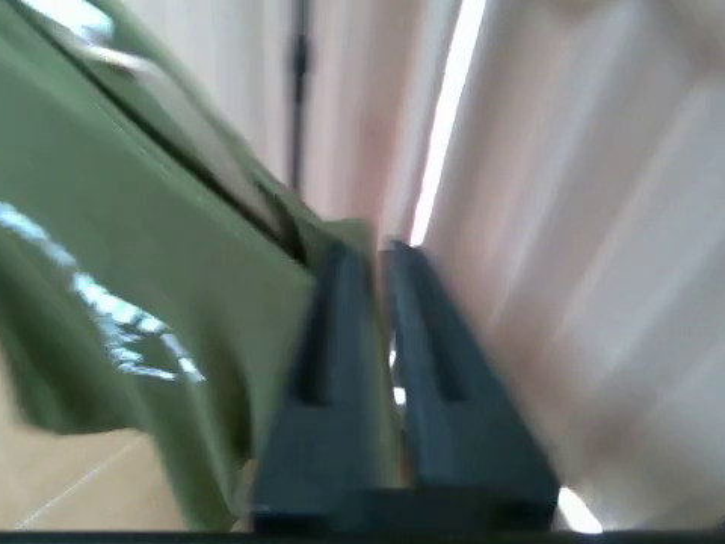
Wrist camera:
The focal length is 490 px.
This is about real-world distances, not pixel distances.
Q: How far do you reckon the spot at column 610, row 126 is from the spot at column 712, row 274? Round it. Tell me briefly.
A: Straight line: 10 inches.
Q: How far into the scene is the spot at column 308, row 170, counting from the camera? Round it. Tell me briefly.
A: 40 inches or so.
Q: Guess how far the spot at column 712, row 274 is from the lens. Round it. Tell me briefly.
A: 26 inches, roughly.
